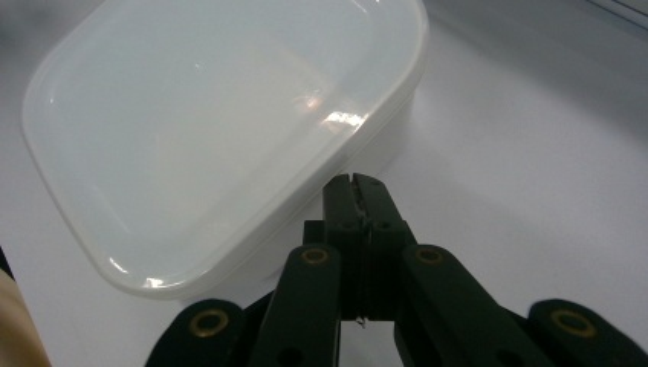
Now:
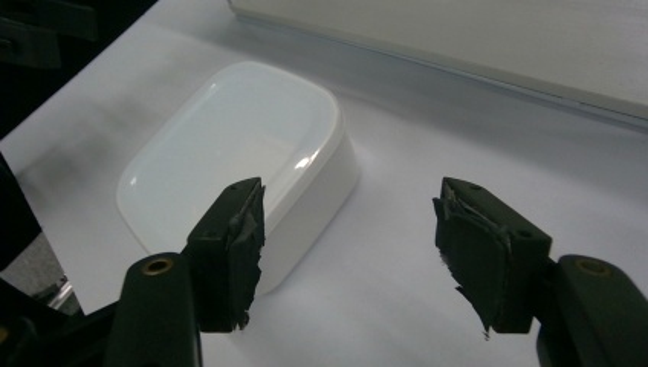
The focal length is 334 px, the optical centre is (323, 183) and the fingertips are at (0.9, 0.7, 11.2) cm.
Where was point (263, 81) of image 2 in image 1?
out of view
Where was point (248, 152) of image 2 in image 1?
[247, 72]
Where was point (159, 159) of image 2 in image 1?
[95, 64]
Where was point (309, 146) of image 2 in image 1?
[361, 90]
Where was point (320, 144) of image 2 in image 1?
[381, 93]
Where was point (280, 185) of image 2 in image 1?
[309, 152]
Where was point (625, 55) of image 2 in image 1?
out of view
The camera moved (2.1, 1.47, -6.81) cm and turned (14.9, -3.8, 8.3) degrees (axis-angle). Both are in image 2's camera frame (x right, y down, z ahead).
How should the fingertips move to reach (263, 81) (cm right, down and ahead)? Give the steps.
In image 1: out of view, so can't triangulate
Depth ≈ 20.1 cm
Right of the camera = (x - centre x) * depth / focal length = (263 - 323) * 20.1 / 334 = -3.6 cm
Down from the camera = (y - centre y) * depth / focal length = (81 - 183) * 20.1 / 334 = -6.1 cm
Offset = (right, down, depth) - fingertips = (-3.6, -6.1, 20.1) - (0.9, 0.7, 11.2) = (-4.5, -6.8, 8.9) cm
Between the fingers? no
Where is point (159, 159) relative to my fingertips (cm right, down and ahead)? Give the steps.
In image 1: (95, 64)
Lens distortion: small
Without the rotation = (95, 64) rotated by (-14.9, 3.8, -8.3) degrees = (127, 187)
Parallax in x = 127 - 159 = -32 px
Pixels from centre = 127 - 323 = -196 px
Depth = (focal length * move right - pixels from centre * move ahead) / parallax = (334 * 2.1 - (-196) * (-6.81)) / (-32) = (701.4 - 1334.76) / (-32) = -633.36 / (-32) = 19.8 cm
Right of the camera = (x - centre x) * depth / focal length = (159 - 323) * 19.8 / 334 = -9.7 cm
Down from the camera = (y - centre y) * depth / focal length = (159 - 183) * 19.8 / 334 = -1.4 cm
Offset = (right, down, depth) - fingertips = (-9.7, -1.4, 19.8) - (0.9, 0.7, 11.2) = (-10.6, -2.1, 8.6) cm
Between the fingers? no
